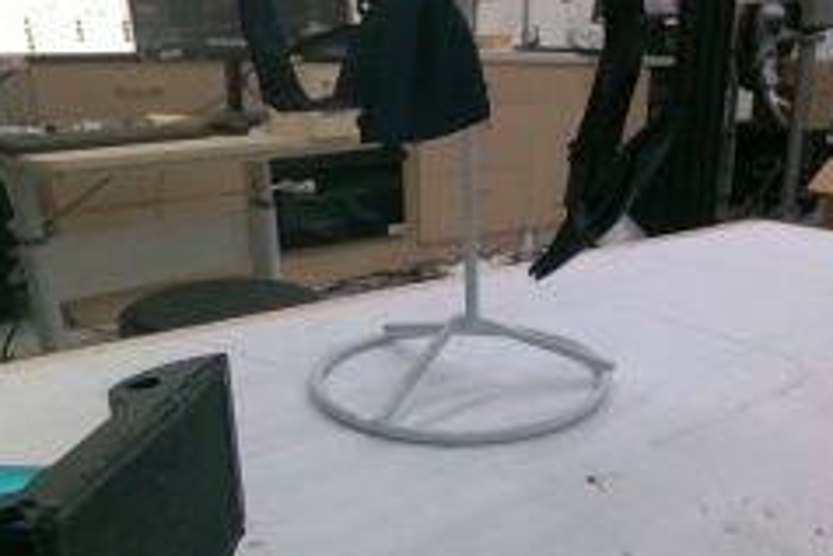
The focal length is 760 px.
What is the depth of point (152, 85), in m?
2.318
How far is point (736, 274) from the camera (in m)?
0.535
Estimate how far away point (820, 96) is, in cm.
354.7
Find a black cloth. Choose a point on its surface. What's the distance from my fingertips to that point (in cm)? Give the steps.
Where the fingertips would meet: pixel (551, 406), depth ≈ 11.4 cm
Black cloth: pixel (411, 78), depth ≈ 23.6 cm
Forward = object depth - fingertip depth = 23.6 - 11.4 = 12.2 cm
Right of the fingertips ≈ -3.3 cm
Down from the fingertips ≈ -9.4 cm
Straight-line distance = √(forward² + right² + down²) = √(12.2² + (-3.3)² + (-9.4)²) = 15.8 cm
